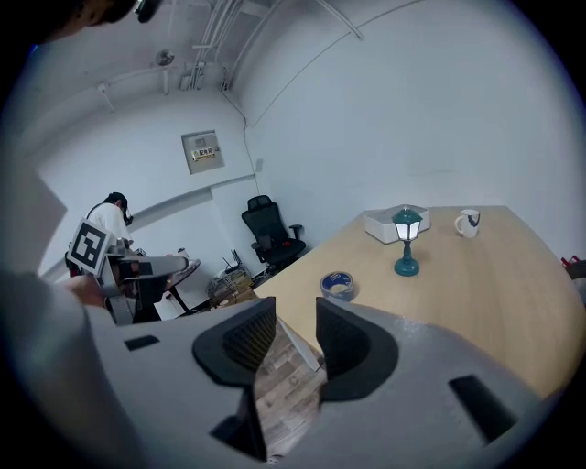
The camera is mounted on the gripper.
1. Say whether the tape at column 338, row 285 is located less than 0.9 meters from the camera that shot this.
Yes
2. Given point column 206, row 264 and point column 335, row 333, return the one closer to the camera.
Point column 335, row 333
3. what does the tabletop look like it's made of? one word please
wood
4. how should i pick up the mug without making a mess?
grab it by the handle and keep it upright in case there's something in it.
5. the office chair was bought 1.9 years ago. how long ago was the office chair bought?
1.9 years ago
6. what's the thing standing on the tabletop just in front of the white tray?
it's a small teal lantern-style lamp.
